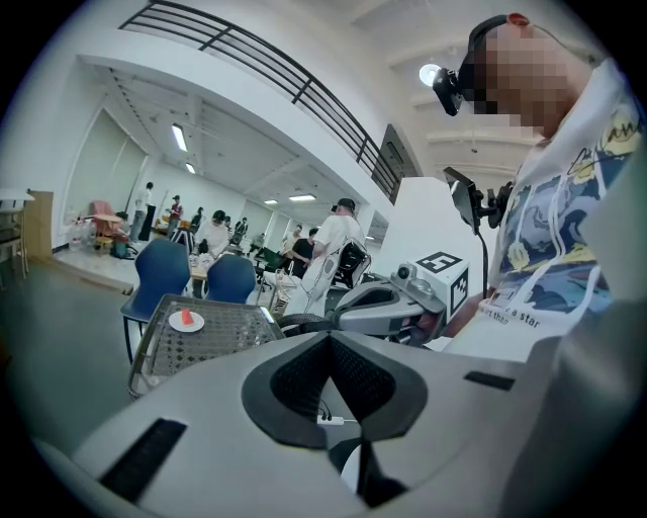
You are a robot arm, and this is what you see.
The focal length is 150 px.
What is the depth value of pixel (243, 177)? Answer in a sentence.
The camera is separated from pixel (243, 177) by 4.21m.

What is the depth value of pixel (183, 231)? Answer in a sentence.
From the viewpoint of this photo, pixel (183, 231) is 1.47m away.

Distance from camera: which is greater, pixel (287, 278) or pixel (392, 279)? Answer in a sentence.
As for pixel (287, 278) and pixel (392, 279), the farther away is pixel (287, 278).

I need to know which is nearer the camera, pixel (267, 172) or pixel (335, 174). Answer in a sentence.
Comparing pixel (267, 172) with pixel (335, 174), the nearer to the camera is pixel (335, 174).

